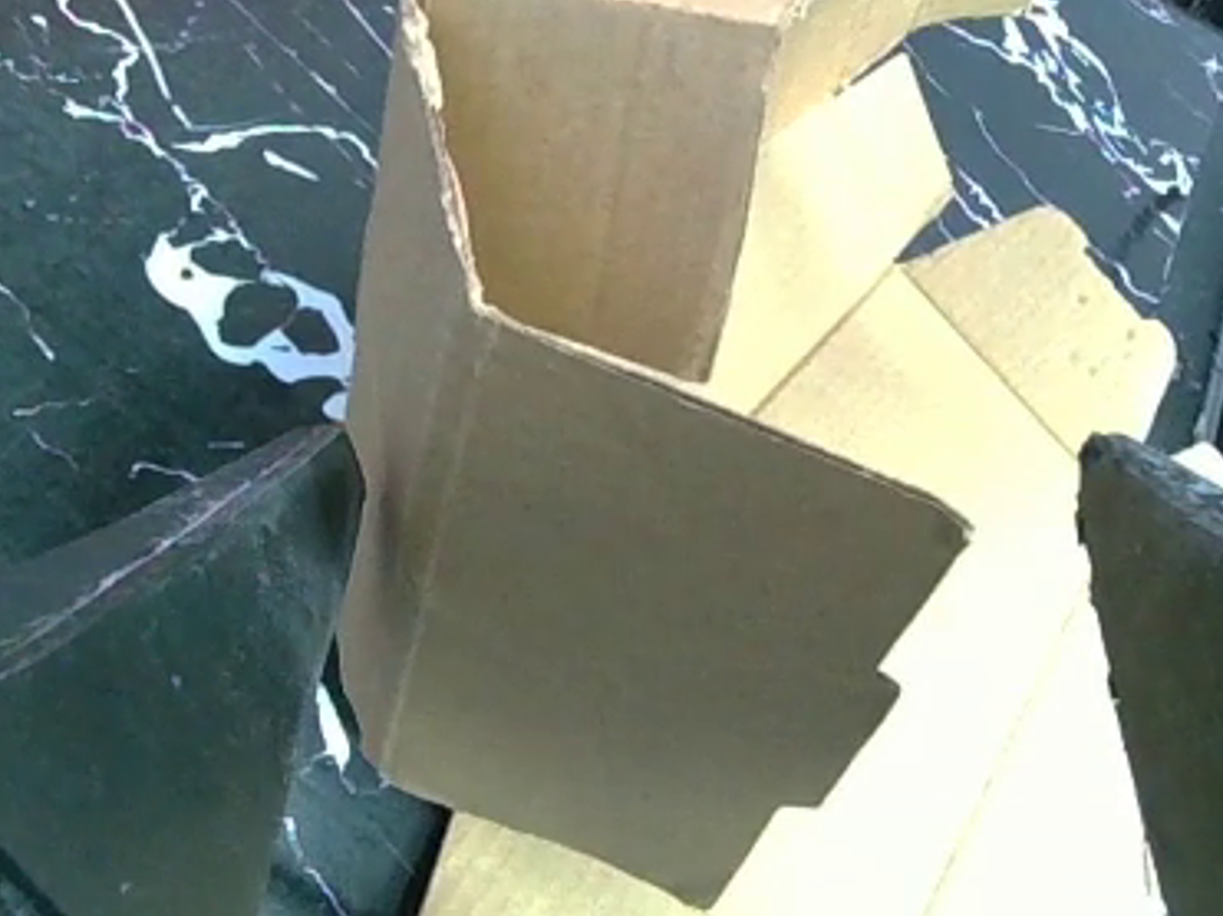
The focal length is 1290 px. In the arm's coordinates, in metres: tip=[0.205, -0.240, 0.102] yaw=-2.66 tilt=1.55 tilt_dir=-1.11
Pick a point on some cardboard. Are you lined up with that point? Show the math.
Cardboard: pixel (657, 545)
Going straight down, the gripper lands at: (408, 720)
Gap right in the picture ≈ -0.009 m (measured in the arm's xy plane; from this camera angle, the point appears right of the landing spot)
Gap up in the picture ≈ -0.015 m (measured in the arm's xy plane; from this camera angle, the point appears above the landing spot)
Picture right, in the arm's axes = (cos(yaw), sin(yaw)) = (cos(-2.66), sin(-2.66)) = (-0.886, -0.463)
Picture up, in the arm's axes = (-sin(yaw), cos(yaw)) = (0.463, -0.886)
Move = gap right × picture right + gap up × picture up = -0.009 × (-0.886, -0.463) + (-0.015) × (0.463, -0.886) = (0.001, 0.017) m
Goal = tip + move = (0.205, -0.240) + (0.001, 0.017) = (0.206, -0.223) m
Length of the move = √(0.001² + 0.017²) = 0.017 m
Lined up (within 0.02 m)? 0.017 < 0.02, so yes
